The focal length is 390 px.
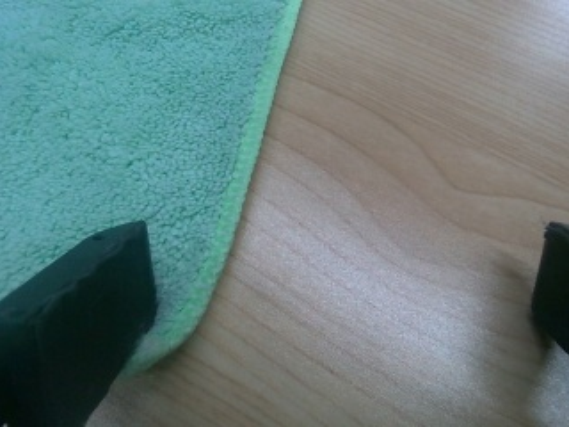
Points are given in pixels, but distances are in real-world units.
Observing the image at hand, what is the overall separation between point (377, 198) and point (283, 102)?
1.72 inches

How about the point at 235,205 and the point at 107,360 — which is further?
the point at 235,205

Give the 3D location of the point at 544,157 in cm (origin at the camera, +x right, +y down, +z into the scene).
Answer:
(7.8, -1.7, 11.0)

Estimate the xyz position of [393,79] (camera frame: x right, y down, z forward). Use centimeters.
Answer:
(3.6, -4.4, 12.5)

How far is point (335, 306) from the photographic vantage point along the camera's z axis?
0.097m

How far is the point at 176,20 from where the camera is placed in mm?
126

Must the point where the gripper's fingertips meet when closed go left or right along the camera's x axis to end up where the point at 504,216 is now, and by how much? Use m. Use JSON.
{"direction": "right", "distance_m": 0.045}

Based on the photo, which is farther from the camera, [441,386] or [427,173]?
[427,173]

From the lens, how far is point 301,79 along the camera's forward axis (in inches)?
5.00

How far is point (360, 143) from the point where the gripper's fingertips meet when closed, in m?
0.029

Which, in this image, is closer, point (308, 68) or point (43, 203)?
point (43, 203)

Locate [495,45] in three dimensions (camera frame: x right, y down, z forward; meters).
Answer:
(0.073, -0.058, 0.128)

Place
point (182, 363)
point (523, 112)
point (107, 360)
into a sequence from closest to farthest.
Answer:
point (107, 360), point (182, 363), point (523, 112)

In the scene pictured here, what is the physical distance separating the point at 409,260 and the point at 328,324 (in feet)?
0.090

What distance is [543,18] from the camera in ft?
0.432

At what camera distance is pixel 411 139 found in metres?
0.115

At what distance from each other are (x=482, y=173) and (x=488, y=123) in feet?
0.060

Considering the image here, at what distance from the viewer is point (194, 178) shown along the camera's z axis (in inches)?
3.95

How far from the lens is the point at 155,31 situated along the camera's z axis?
125mm

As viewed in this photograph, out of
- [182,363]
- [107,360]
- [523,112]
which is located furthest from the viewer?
[523,112]

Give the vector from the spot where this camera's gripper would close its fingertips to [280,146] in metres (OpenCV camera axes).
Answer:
(-0.017, -0.026, 0.005)

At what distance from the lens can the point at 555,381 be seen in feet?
0.283

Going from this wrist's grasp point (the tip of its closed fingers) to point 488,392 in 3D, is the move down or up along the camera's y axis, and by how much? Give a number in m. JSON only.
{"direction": "down", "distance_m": 0.035}

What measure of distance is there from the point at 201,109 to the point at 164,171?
21mm

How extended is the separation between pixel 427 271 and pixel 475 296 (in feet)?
0.043

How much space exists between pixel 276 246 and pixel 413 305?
38mm

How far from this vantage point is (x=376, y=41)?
0.432 ft
